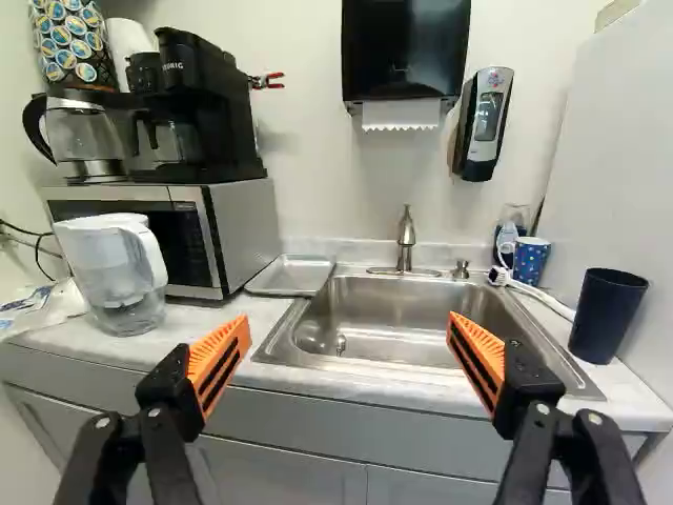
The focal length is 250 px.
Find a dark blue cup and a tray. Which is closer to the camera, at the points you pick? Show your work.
Dark blue cup: at (606, 317), depth ≈ 43.1 cm
Tray: at (291, 276), depth ≈ 84.8 cm
Compare the depths: 43.1 < 84.8
Closer: dark blue cup
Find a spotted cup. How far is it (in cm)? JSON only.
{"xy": [532, 260], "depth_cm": 72.8}
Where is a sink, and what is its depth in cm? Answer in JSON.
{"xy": [394, 325], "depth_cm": 87.6}
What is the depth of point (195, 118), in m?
0.654
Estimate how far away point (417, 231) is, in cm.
93.1
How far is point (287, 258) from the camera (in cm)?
98.5
